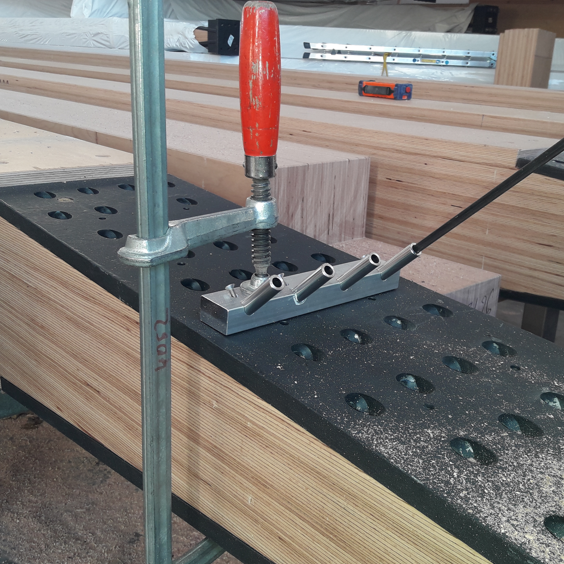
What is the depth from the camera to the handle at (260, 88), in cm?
57.3
